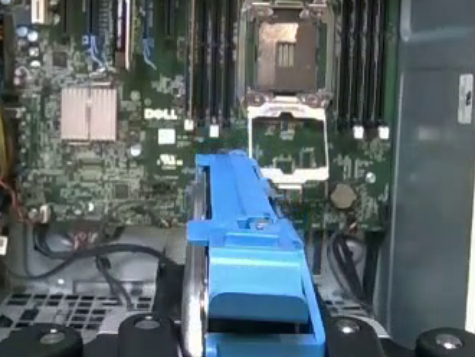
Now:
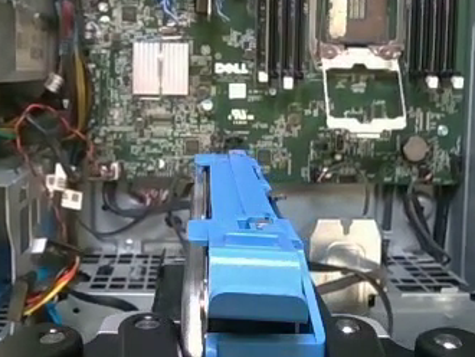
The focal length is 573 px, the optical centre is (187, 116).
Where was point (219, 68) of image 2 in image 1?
[148, 113]
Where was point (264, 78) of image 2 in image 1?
[190, 126]
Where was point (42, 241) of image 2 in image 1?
out of view
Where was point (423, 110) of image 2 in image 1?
[352, 157]
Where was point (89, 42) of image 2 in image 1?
[20, 87]
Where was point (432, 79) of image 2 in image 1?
[358, 130]
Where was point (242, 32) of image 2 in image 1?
[171, 78]
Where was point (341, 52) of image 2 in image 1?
[270, 100]
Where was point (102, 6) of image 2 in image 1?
[33, 51]
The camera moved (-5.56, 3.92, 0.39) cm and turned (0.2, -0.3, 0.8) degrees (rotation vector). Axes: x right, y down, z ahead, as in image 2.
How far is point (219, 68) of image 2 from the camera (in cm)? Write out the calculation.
Match in image 1: (148, 113)
Lens distortion: small
With the camera's turn undone = (148, 113) rotated by (-0.2, 0.3, -0.8) degrees = (151, 116)
Parallax in x = 151 - 219 = -68 px
Pixels from centre = 151 - 187 = -36 px
Depth = (focal length · move right - pixels from centre · move ahead) / parallax = (573 · (-5.56) - (-36) · 0.39) / (-68) = (-3185.88 - (-14.04)) / (-68) = -3171.84 / (-68) = 46.6 cm
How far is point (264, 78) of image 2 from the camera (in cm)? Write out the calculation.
Match in image 1: (190, 126)
Lens distortion: small
With the camera's turn undone = (190, 126) rotated by (-0.2, 0.3, -0.8) degrees = (193, 128)
Parallax in x = 193 - 264 = -71 px
Pixels from centre = 193 - 187 = 6 px
Depth = (focal length · move right - pixels from centre · move ahead) / parallax = (573 · (-5.56) - 6 · 0.39) / (-71) = (-3185.88 - 2.34) / (-71) = -3188.22 / (-71) = 44.9 cm
